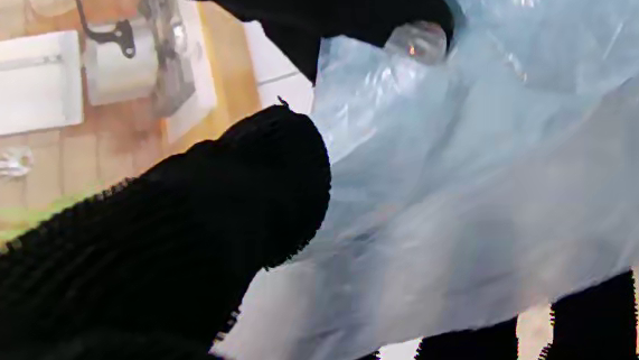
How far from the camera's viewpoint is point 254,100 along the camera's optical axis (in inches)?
23.20

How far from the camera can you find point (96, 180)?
0.556 meters

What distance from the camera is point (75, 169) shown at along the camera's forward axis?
559mm

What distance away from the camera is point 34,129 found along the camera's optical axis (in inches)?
22.70

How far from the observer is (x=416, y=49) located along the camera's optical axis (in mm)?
154

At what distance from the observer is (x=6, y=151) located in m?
0.564

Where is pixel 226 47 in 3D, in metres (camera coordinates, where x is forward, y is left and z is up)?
(0.612, 0.087, 0.130)

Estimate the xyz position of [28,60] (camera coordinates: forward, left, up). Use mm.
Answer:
(613, 265, 113)

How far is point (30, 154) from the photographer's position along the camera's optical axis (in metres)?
0.563

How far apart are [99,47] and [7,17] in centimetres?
9.6

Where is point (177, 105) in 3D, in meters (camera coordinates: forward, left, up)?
(0.592, 0.127, 0.070)

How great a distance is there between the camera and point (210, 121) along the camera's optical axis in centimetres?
58.4

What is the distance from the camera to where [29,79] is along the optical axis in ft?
1.975
